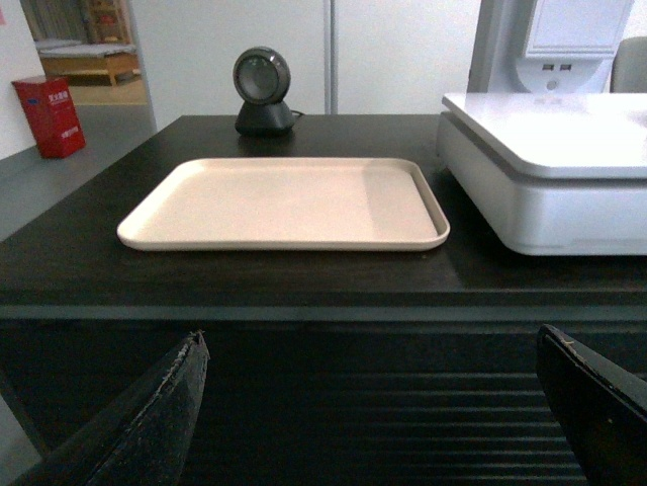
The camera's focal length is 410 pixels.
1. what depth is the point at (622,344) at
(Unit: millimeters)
331 mm
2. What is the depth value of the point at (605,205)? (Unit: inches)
11.8 in
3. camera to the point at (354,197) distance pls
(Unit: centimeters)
45.7 cm
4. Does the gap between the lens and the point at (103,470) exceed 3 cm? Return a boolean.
True
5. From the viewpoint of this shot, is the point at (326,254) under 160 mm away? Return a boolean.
False
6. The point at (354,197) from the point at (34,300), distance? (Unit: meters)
0.310 m
